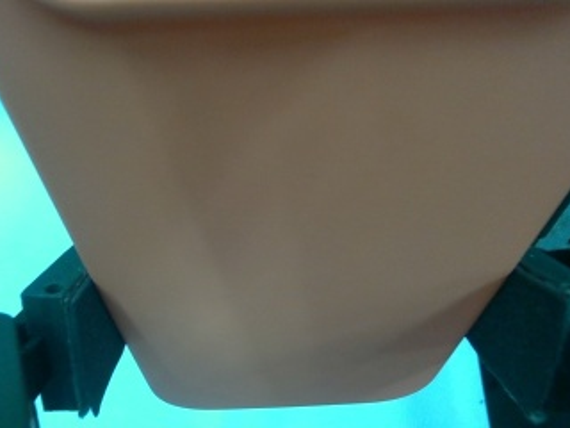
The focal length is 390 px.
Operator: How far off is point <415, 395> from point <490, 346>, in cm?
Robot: 12
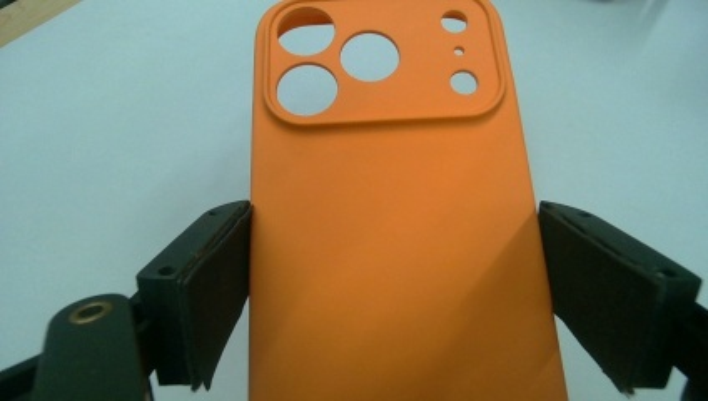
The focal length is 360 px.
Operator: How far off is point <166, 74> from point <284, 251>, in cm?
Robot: 24
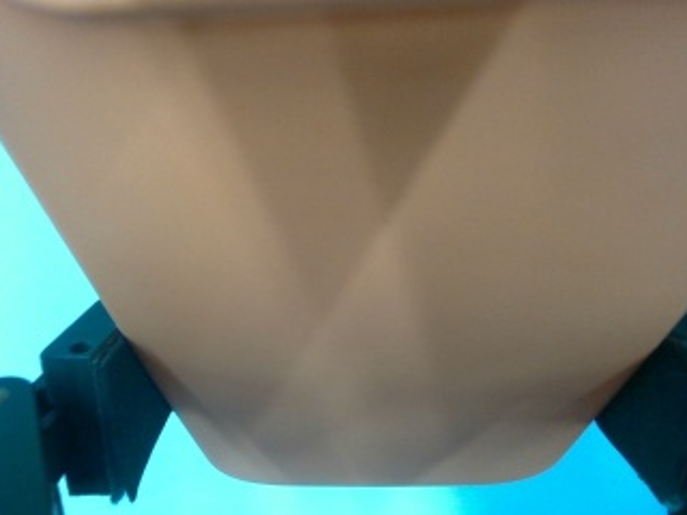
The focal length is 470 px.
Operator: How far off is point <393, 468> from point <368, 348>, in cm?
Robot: 4
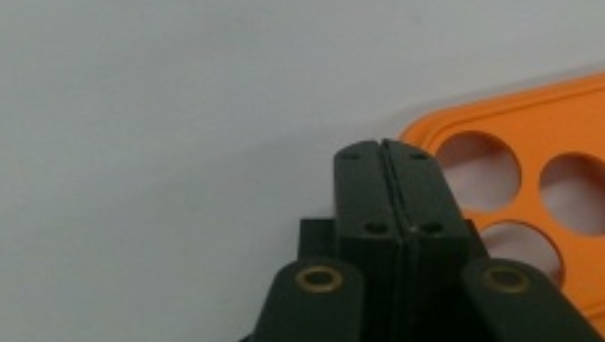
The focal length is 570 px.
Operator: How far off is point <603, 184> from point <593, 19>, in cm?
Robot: 4
